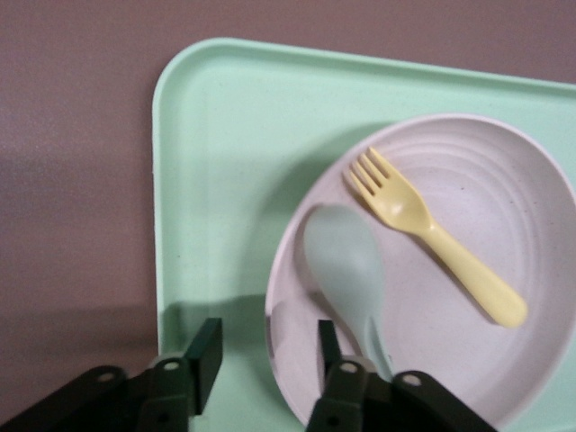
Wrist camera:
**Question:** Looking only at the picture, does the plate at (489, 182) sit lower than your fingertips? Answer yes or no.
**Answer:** No

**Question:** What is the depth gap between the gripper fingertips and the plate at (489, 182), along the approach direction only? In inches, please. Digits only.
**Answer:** 1.8

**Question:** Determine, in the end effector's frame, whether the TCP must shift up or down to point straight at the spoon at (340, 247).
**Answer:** up

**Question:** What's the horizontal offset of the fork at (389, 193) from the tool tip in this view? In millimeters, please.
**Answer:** right 63

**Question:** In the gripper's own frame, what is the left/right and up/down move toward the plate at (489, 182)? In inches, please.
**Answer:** right 4.9, then up 3.2

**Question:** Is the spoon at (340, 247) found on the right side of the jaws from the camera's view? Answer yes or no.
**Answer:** Yes

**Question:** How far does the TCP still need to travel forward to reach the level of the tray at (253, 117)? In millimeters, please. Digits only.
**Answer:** 18

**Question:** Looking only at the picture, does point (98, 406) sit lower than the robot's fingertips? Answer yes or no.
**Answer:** Yes

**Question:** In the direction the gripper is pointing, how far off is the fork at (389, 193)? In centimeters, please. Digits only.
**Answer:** 2.8

